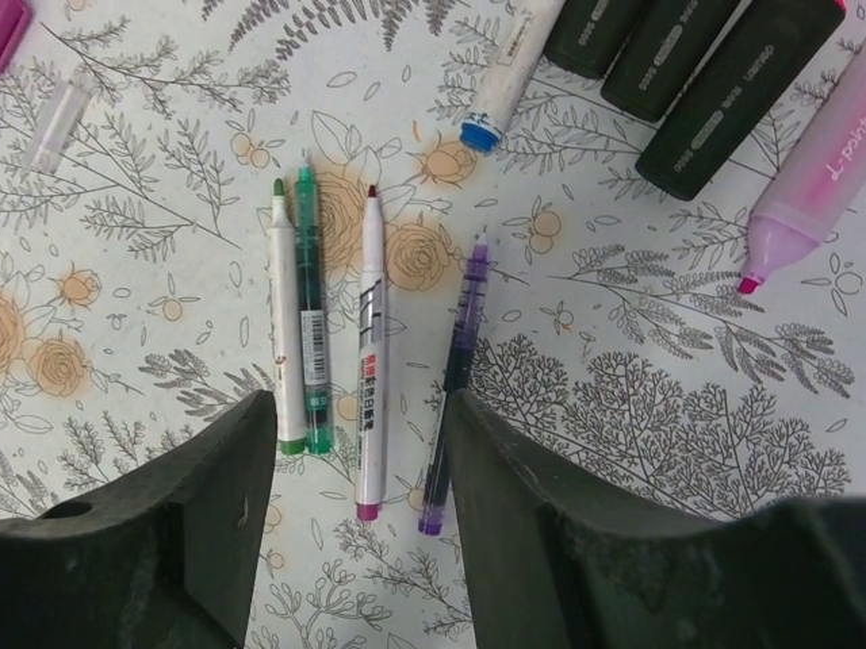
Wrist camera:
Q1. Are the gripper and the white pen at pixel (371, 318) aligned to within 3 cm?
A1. no

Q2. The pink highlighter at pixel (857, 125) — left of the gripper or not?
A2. no

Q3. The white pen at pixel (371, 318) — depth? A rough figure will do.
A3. 23 cm

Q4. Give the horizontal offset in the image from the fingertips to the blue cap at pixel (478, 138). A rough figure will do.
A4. 4 cm to the right

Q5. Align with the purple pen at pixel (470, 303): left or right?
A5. right

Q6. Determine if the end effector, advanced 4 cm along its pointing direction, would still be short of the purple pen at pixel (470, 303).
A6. yes

